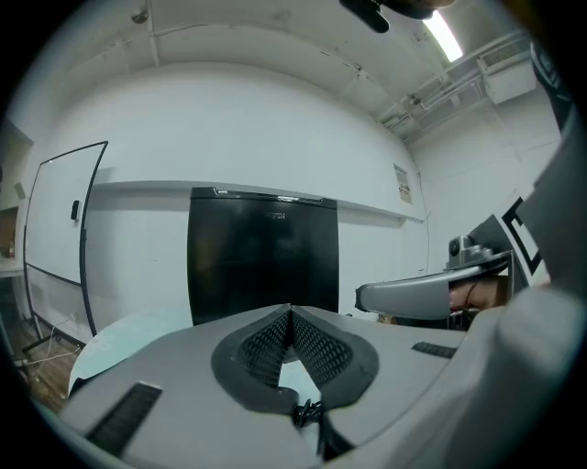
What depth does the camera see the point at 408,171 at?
About 1.80 metres.
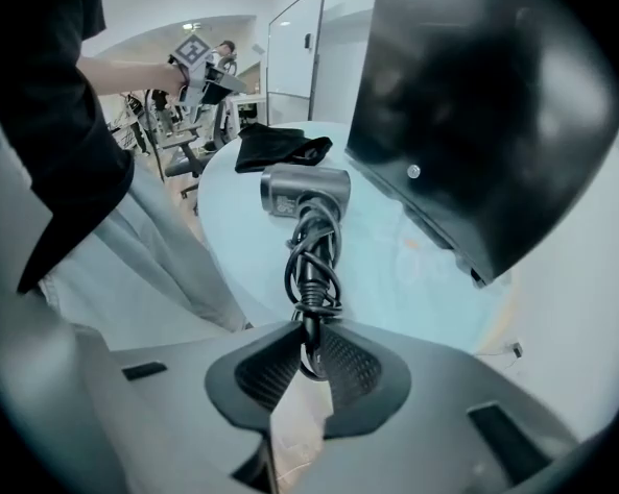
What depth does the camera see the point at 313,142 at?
About 0.32 metres.
